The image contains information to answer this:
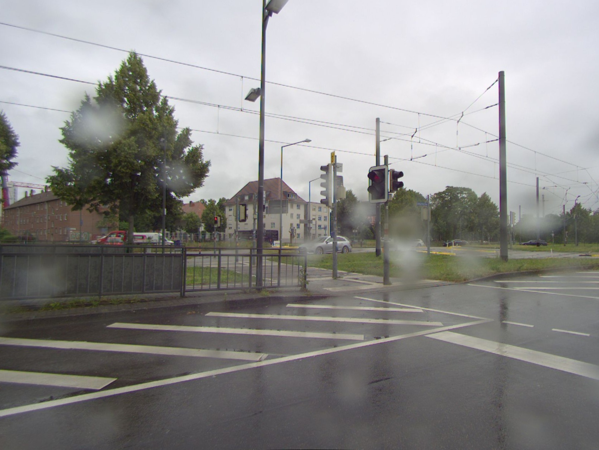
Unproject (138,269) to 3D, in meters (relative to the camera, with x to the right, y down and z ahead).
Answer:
(-3.03, 0.81, 7.08)

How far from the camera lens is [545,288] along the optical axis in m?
8.77

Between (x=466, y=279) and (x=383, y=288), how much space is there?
262 centimetres

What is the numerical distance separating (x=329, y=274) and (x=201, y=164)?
20.2 metres

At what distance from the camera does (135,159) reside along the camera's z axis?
2786 centimetres

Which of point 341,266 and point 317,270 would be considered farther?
point 341,266

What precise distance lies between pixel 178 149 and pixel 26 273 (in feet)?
83.6

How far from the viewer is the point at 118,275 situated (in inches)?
271

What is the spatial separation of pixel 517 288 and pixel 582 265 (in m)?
7.56

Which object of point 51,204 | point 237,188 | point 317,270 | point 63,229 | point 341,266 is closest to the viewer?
point 317,270

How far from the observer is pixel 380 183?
10.0 m

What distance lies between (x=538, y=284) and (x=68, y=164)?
29035mm

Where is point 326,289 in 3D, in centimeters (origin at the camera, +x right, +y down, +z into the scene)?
(63, 141, 840)

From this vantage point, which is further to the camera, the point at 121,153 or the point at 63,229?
the point at 63,229

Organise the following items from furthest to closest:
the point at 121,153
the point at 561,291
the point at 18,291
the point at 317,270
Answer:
the point at 121,153 > the point at 317,270 > the point at 561,291 > the point at 18,291

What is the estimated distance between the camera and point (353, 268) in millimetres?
14305

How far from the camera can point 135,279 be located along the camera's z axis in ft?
22.9

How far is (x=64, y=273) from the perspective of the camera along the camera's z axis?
21.3 feet

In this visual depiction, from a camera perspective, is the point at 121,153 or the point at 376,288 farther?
the point at 121,153

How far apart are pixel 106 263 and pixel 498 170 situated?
643 inches

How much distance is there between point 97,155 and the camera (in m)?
27.6

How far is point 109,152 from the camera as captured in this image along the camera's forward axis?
27.2 meters

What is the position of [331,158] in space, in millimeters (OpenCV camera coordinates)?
(1081, -2153, 12467)
